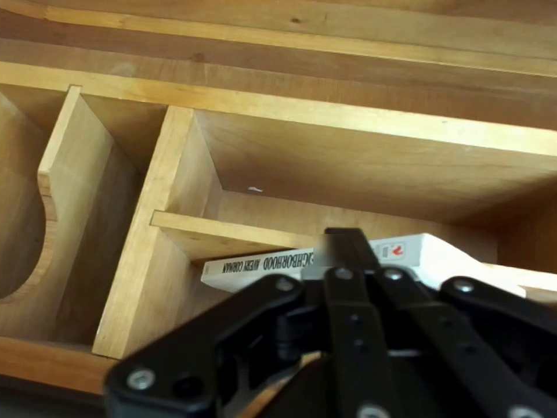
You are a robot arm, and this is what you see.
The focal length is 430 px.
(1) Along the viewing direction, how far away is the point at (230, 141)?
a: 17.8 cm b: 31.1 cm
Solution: b
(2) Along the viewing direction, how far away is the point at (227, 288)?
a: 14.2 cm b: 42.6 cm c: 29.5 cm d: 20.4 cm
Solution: c
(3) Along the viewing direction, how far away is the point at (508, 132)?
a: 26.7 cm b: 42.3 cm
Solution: a
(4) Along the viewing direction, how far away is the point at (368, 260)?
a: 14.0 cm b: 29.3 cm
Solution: a
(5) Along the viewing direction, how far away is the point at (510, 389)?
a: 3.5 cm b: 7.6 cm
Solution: b
